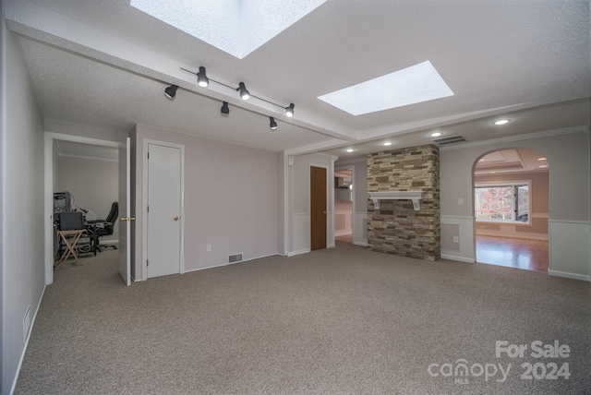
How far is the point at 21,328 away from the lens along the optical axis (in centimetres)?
189

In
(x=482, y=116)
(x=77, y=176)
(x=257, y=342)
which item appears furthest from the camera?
(x=77, y=176)

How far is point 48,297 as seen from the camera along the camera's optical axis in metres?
3.05

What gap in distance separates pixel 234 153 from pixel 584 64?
14.6 feet

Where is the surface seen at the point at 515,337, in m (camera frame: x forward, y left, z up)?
(2.15, -1.88, -1.19)

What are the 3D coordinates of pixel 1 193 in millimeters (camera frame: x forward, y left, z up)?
(1396, 1630, 23)

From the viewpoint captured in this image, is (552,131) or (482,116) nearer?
(482,116)

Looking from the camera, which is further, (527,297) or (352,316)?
(527,297)

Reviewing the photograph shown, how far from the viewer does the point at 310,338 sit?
214 cm

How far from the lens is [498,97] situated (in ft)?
8.67

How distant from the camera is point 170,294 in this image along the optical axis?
3.12 m

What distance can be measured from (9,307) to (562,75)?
4.49 meters

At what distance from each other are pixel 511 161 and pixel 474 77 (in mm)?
6829

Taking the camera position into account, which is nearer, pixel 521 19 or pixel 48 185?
pixel 521 19

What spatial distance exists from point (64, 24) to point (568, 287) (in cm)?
598

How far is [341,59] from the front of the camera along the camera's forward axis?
2012 millimetres

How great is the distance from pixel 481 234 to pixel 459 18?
9.60m

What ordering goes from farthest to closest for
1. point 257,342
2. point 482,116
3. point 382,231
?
point 382,231, point 482,116, point 257,342

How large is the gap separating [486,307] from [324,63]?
3020 mm

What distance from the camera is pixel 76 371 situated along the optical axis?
173cm

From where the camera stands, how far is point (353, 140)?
4129 millimetres

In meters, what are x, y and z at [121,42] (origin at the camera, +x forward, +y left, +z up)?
(1.81, 1.25, 1.11)

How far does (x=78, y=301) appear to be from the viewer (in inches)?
116
